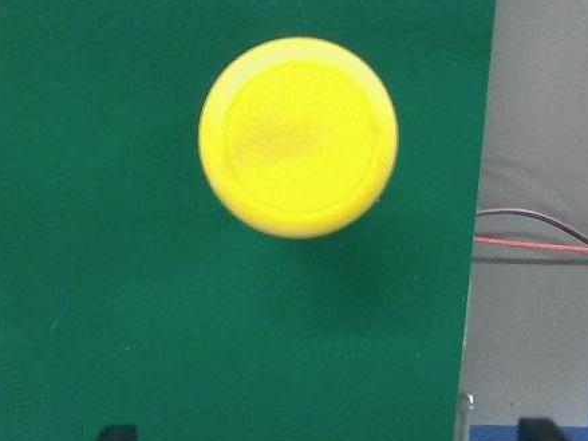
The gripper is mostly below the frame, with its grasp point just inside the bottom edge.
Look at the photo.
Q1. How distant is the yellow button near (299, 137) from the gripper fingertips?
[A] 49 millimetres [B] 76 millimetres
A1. [B] 76 millimetres

